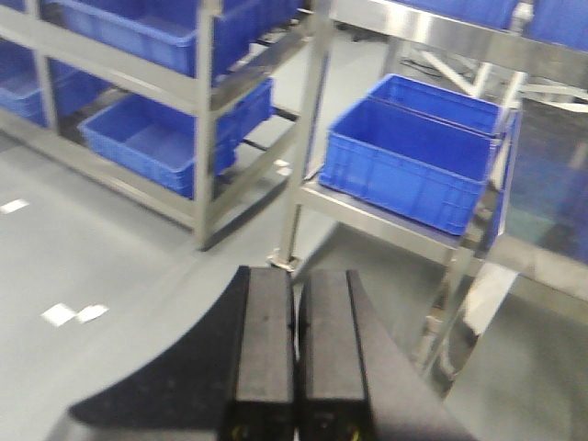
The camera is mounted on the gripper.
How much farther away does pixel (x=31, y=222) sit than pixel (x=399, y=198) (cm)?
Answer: It's 43 centimetres farther away.
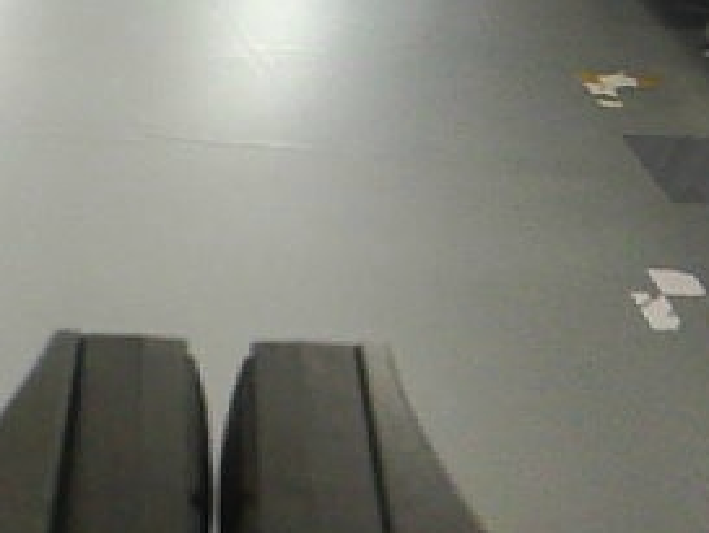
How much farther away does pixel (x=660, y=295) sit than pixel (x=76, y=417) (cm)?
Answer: It's 174 centimetres farther away.
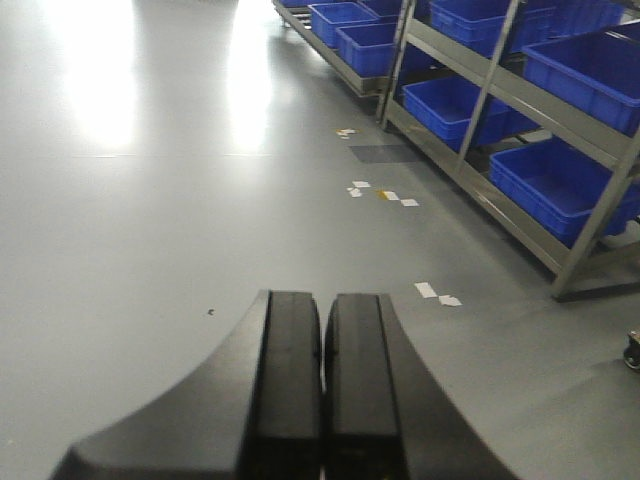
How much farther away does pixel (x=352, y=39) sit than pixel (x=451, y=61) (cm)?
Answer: It's 59 centimetres farther away.
